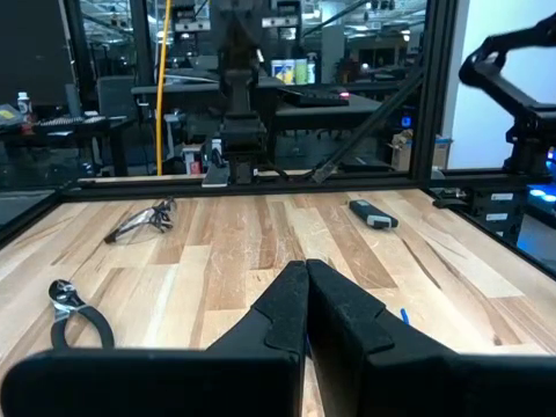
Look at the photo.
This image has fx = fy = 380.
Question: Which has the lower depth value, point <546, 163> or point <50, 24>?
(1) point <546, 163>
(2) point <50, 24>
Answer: 1

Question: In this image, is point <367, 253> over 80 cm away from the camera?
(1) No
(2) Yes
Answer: 1

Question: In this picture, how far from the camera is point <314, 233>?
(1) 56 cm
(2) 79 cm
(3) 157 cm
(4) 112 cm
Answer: 1

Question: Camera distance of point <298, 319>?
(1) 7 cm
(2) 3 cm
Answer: 1

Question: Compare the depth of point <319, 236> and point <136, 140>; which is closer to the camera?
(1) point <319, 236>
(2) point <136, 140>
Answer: 1

